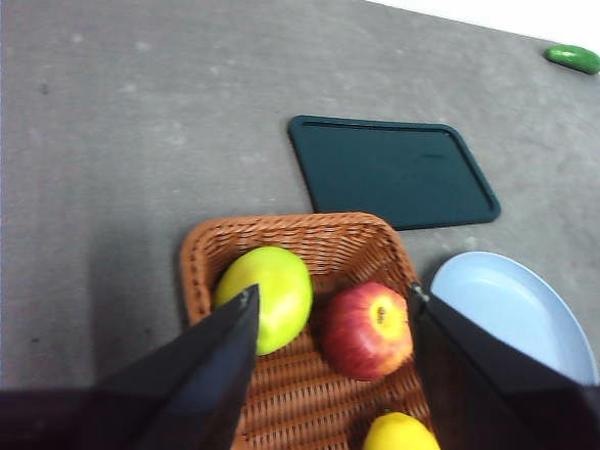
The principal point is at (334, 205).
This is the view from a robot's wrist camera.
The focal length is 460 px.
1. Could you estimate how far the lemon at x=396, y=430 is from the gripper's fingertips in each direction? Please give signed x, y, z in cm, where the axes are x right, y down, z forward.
[4.3, 13.1, 19.4]
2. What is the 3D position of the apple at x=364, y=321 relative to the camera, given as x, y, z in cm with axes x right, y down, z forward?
[2.2, 8.6, 34.1]
